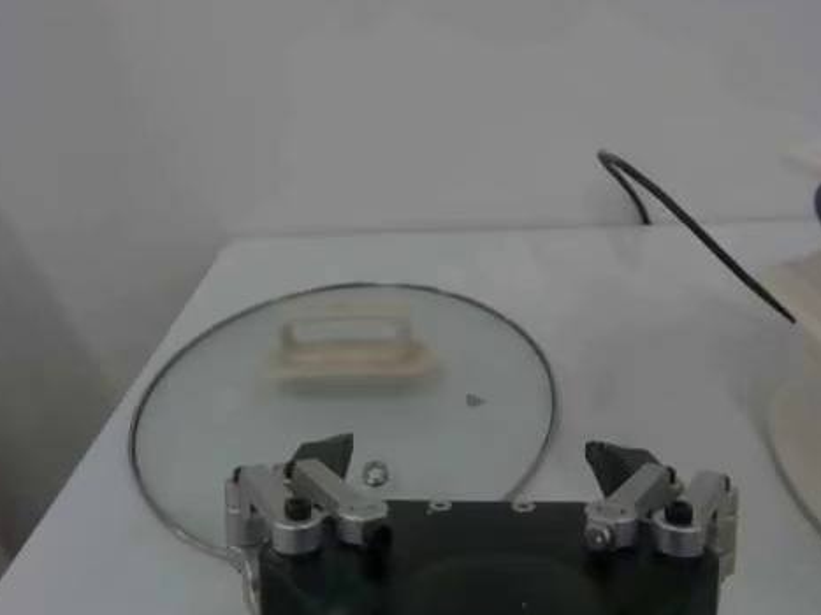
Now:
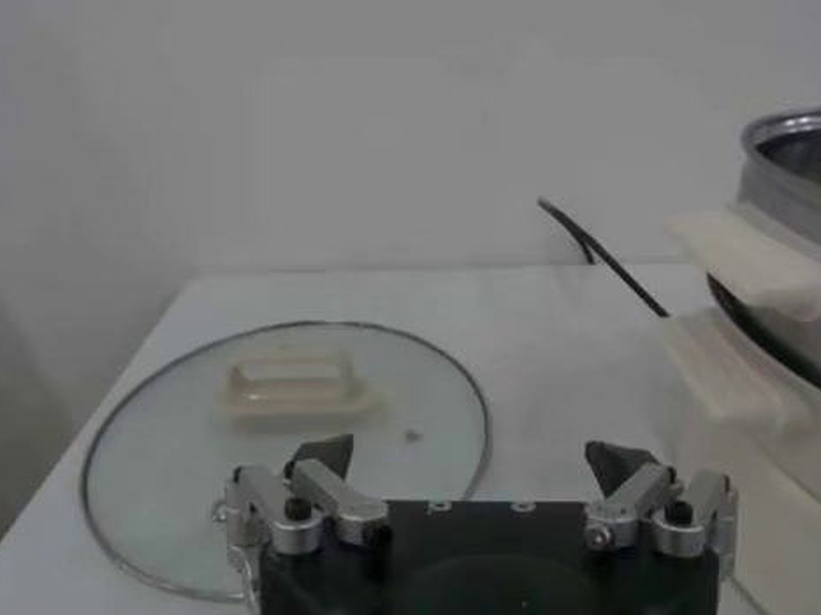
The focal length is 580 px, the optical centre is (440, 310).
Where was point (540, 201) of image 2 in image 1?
[600, 154]
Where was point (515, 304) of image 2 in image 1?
[572, 266]
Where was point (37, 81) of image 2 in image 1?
[71, 33]
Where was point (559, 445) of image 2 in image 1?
[633, 410]
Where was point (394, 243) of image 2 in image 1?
[441, 203]
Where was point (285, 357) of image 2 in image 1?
[339, 315]
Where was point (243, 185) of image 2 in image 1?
[284, 142]
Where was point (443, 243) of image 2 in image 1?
[493, 203]
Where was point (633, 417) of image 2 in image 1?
[711, 381]
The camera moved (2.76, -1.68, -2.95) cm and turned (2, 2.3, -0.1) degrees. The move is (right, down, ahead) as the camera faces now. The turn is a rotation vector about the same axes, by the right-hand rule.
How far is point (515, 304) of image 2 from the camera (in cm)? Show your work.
In image 1: (572, 266)
Lens distortion: small
Without the rotation = (572, 266) rotated by (-2, -2.3, 0.1) degrees = (548, 287)
Parallax in x = 548 - 515 = 33 px
Pixels from centre = 548 - 440 = 108 px
Depth = (focal length · move right - pixels from centre · move ahead) / parallax = (580 · 2.76 - 108 · (-2.95)) / 33 = (1600.8 - (-318.6)) / 33 = 1919.4 / 33 = 58.2 cm
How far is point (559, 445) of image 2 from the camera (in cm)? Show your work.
In image 1: (633, 410)
Lens distortion: small
Without the rotation = (633, 410) rotated by (-2, -2.3, 0.1) degrees = (608, 430)
Parallax in x = 608 - 559 = 49 px
Pixels from centre = 608 - 440 = 168 px
Depth = (focal length · move right - pixels from centre · move ahead) / parallax = (580 · 2.76 - 168 · (-2.95)) / 49 = (1600.8 - (-495.6)) / 49 = 2096.4 / 49 = 42.8 cm
